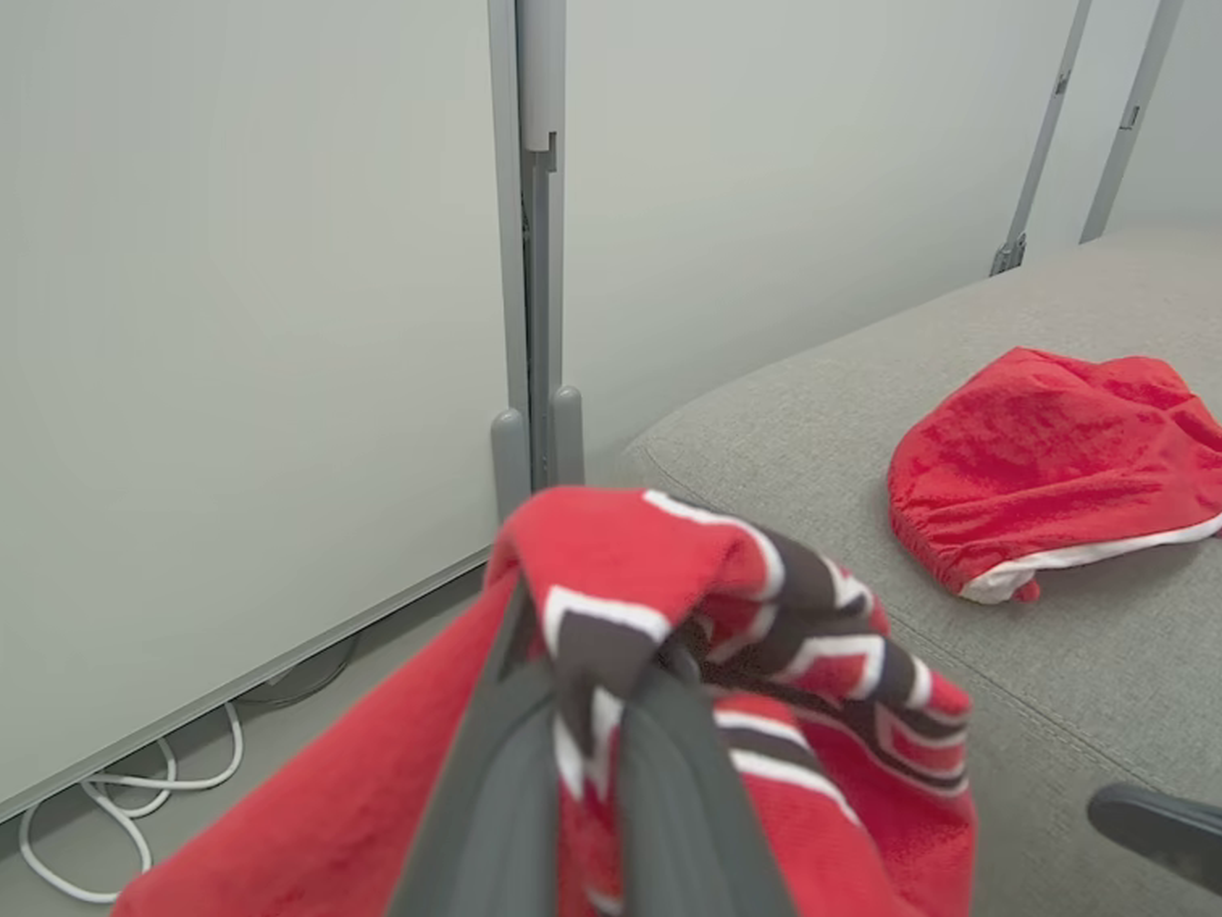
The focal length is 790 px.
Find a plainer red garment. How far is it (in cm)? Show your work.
Location: (1069, 467)
Edges: (890, 514), (1210, 418)
Apparent span = sqrt((1210 - 890)^2 + (514 - 418)^2) = 334 px
Physical span ≈ 17.8 cm
Depth = focal length * physical span / apparent span = 790 * 17.8 / 334 = 42.1 cm
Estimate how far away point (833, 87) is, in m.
0.910
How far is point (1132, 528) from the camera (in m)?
0.372
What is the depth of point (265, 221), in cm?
56.1
